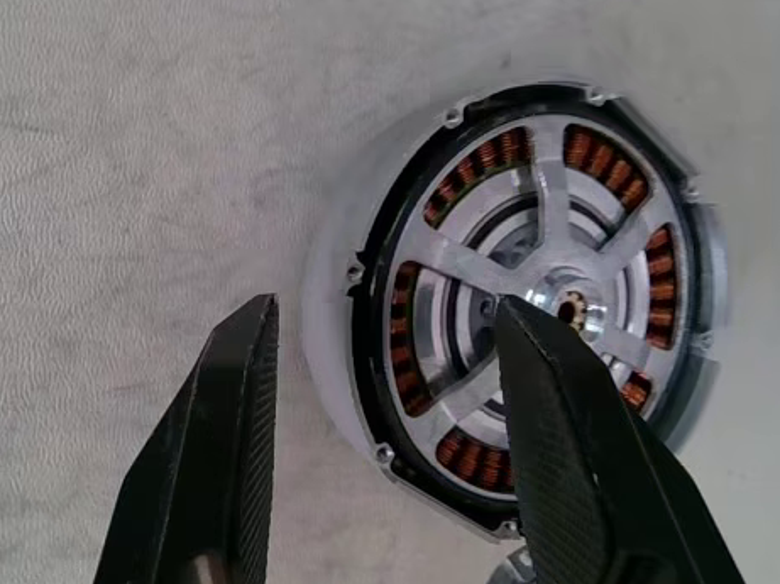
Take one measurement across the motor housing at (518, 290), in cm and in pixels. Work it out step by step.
Real span ~ 9.6 cm
Edges: (325, 407), (695, 185)
Span in pixels = sqrt((695 - 325)**2 + (407 - 185)**2) = 431 px
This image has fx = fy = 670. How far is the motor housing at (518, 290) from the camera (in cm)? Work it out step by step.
Distance = focal length * real span / span in pixels = 670 * 9.6 / 431 = 14.9 cm
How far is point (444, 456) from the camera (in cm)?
12.5
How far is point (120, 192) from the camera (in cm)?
14.1
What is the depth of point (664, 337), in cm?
14.3
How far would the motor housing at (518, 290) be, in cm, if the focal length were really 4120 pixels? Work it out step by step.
Distance = focal length * real span / span in pixels = 4120 * 9.6 / 431 = 91.8 cm
